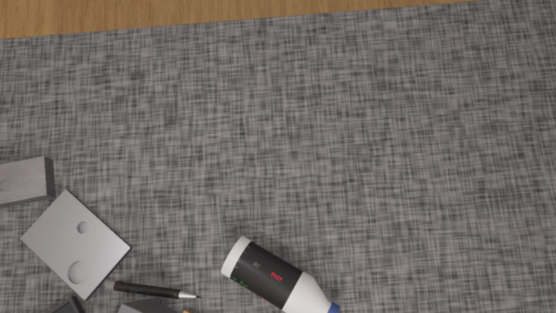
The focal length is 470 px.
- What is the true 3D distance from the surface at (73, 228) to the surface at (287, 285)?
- 14 in
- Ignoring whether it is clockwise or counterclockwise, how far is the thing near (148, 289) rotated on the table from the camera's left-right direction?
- 7 degrees
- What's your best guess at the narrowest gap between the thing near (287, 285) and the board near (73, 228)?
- 6 in
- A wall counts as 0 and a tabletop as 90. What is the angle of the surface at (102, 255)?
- 90 degrees
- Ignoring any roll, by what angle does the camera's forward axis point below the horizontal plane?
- 76 degrees
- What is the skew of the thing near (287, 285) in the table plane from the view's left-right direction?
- 30 degrees
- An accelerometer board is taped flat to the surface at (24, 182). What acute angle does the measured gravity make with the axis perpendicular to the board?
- 0 degrees
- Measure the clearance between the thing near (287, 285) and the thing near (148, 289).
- 2 in
